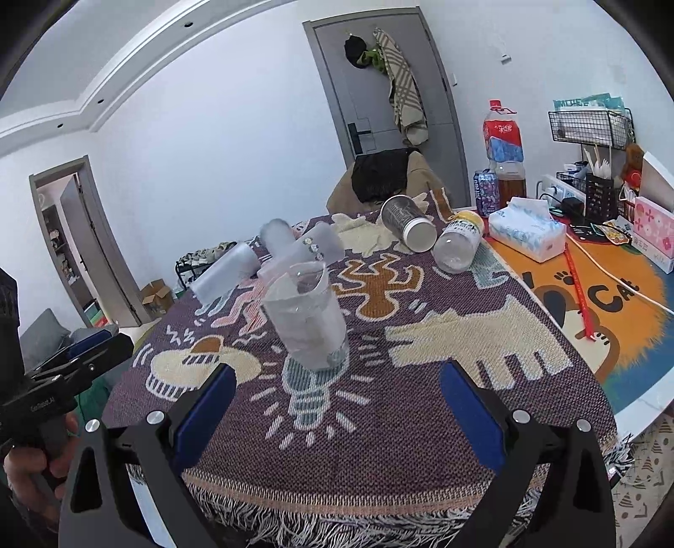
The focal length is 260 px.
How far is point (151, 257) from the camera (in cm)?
222.3
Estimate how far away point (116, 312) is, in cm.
241.1
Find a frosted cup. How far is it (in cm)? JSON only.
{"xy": [300, 303], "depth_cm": 22.1}
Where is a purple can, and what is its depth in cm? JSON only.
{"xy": [485, 181], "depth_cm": 48.7}
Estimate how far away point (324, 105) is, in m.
1.492
